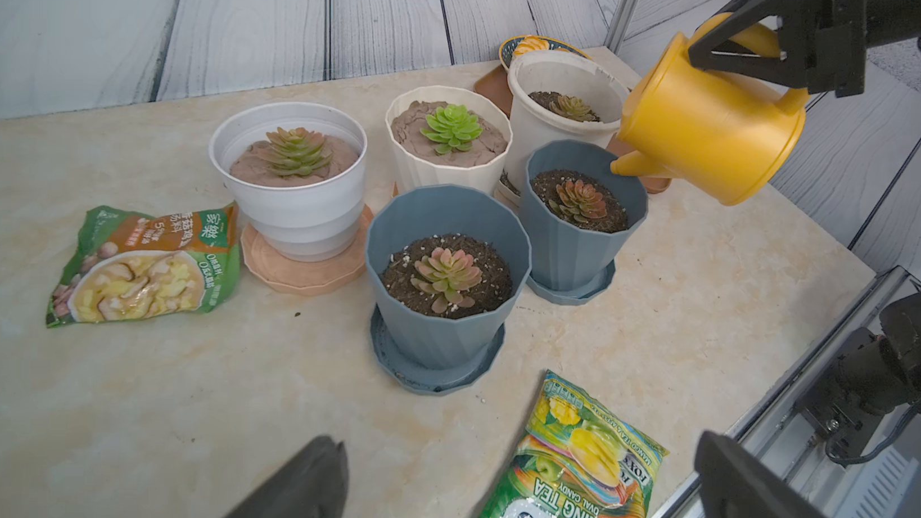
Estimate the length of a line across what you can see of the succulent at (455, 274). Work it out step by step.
Actual size ≈ 4.8 cm
Endpoints: (428, 293), (473, 263)
Apparent size = √((473 − 428)² + (293 − 263)²) = 54 px
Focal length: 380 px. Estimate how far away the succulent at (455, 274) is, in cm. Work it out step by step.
Distance = focal length × actual size ÷ apparent size = 380 × 4.8 ÷ 54 = 33.8 cm
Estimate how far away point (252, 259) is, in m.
0.392
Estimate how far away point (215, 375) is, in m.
0.331
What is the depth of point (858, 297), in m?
0.579
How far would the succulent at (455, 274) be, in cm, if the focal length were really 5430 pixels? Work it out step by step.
Distance = focal length × actual size ÷ apparent size = 5430 × 4.8 ÷ 54 = 482.7 cm
